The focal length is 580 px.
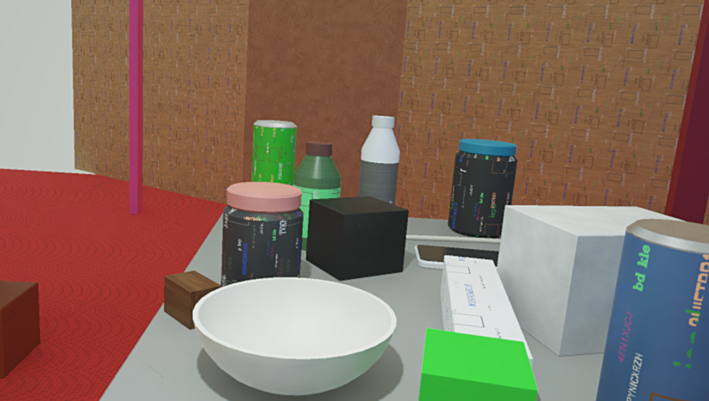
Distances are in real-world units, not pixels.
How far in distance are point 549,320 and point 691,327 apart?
0.481ft

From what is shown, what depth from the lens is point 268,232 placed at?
46.6 centimetres

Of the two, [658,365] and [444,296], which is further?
[444,296]

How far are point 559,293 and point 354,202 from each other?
9.37 inches

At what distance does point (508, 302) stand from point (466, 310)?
41 mm

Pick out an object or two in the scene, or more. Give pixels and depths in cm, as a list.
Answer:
- bowl (293,332): 41.7 cm
- block (186,295): 42.7 cm
- jar (261,232): 46.5 cm
- bottle (380,161): 76.5 cm

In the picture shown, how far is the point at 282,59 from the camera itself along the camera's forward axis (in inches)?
62.68

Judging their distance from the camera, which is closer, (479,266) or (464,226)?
(479,266)

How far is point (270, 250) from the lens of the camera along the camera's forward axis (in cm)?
46.9

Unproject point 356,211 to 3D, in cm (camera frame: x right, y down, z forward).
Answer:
(0.2, 1.1, 55.7)

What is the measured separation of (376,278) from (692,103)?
1788mm

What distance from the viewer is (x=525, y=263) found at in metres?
0.47

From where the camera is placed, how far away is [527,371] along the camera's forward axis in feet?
0.94

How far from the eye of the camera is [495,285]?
46.5 cm

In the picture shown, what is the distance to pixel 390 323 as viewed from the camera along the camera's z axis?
0.37 meters

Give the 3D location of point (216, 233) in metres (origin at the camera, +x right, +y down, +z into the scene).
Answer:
(-0.166, 0.040, 0.689)

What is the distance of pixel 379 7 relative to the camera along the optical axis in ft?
5.19
